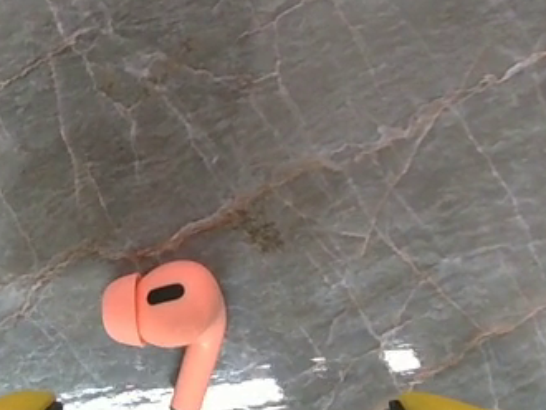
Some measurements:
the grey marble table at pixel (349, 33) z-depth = 0.119 meters
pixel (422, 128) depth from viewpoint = 0.125 meters
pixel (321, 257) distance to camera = 0.128 meters
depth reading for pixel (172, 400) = 0.125 meters
